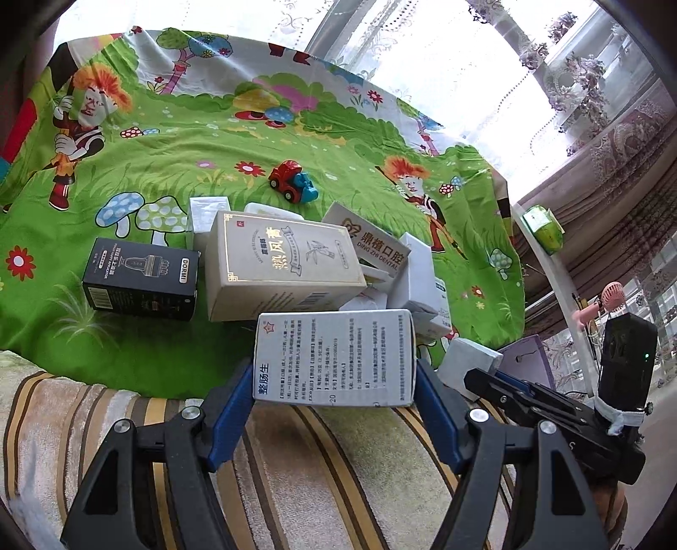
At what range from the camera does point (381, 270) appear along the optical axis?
0.224 metres

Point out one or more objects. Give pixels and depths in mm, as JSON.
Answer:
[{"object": "green cartoon cloth", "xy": [169, 140], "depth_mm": 254}, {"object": "pale blue medicine box", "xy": [334, 360], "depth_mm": 100}]

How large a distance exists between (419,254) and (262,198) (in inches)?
7.07

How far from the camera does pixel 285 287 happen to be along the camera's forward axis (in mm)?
139

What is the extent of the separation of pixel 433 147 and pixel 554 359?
164.2cm

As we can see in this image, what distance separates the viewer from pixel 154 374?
14.0 cm

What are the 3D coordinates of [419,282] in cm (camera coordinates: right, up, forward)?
(7.4, 0.8, 21.9)

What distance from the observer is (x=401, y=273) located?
228 mm

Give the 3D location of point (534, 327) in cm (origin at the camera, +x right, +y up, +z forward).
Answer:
(125.4, -21.7, 127.4)

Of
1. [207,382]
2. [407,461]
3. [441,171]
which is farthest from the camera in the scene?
[441,171]

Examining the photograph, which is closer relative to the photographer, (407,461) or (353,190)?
(407,461)

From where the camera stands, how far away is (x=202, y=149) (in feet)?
0.903

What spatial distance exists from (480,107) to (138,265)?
2.909ft

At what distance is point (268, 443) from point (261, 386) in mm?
39

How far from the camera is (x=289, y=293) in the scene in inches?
5.78

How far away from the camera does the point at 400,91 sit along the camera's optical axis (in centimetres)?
52.1

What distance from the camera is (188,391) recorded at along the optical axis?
14.8 centimetres

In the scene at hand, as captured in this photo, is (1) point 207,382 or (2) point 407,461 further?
(1) point 207,382
